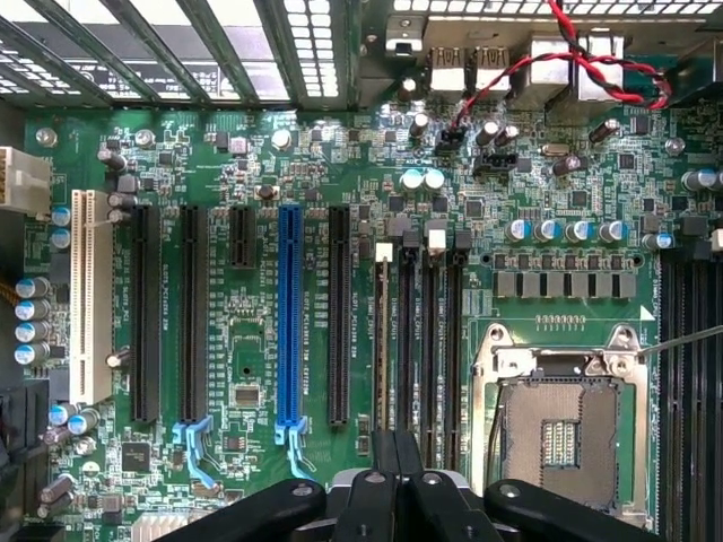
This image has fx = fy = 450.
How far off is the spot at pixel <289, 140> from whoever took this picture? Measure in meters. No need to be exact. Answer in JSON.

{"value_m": 0.19}

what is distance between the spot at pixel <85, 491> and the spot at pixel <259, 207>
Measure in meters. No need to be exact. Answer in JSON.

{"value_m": 0.14}

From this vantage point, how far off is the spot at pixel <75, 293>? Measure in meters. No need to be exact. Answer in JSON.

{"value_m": 0.18}

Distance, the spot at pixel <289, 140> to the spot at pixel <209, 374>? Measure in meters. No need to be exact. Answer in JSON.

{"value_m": 0.11}

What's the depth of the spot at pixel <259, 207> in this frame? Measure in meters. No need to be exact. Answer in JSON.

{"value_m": 0.19}

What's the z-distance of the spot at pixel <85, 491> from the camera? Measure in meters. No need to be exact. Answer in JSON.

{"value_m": 0.19}

